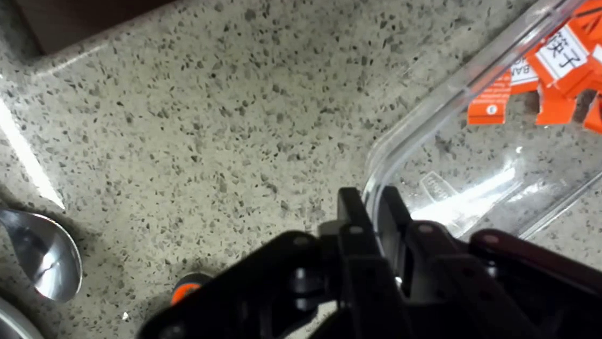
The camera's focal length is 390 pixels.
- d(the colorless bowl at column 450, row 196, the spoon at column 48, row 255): 9.1in.
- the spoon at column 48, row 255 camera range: 8.6in.
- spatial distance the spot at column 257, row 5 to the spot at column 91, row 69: 3.8in.
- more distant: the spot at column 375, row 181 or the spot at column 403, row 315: The spot at column 375, row 181.
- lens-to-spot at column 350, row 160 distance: 8.9in.
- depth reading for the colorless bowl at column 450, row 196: 8.9in.
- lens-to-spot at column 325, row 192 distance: 9.0in.
